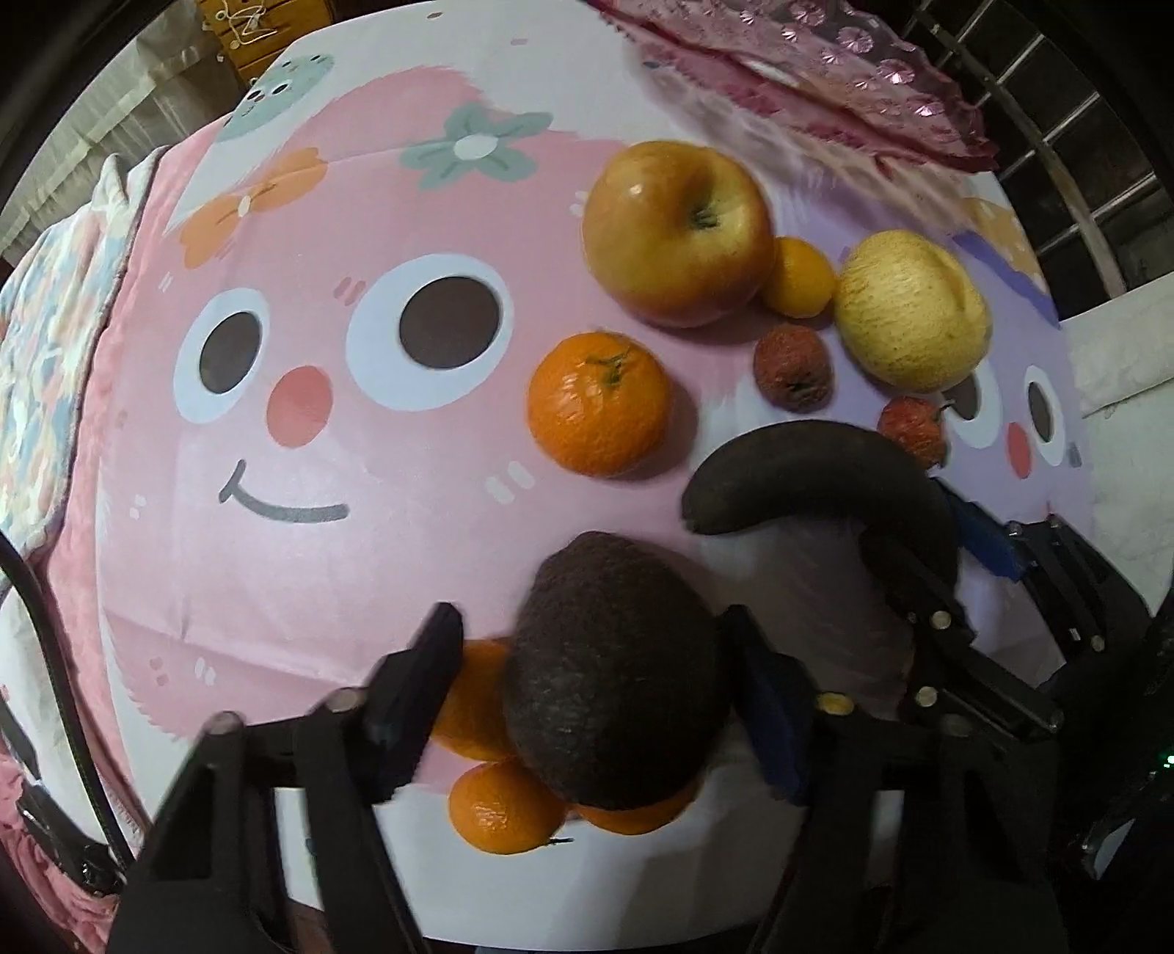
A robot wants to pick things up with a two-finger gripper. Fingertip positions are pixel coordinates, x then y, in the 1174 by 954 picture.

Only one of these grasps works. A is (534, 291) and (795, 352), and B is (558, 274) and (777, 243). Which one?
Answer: B

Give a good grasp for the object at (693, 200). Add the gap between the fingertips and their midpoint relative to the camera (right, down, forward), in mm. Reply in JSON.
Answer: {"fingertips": [[549, 219], [792, 273]], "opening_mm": 87, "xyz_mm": [31, -87, 132]}

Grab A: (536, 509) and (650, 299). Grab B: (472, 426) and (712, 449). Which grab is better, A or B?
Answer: B

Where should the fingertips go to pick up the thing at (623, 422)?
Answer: [[499, 391], [690, 445]]

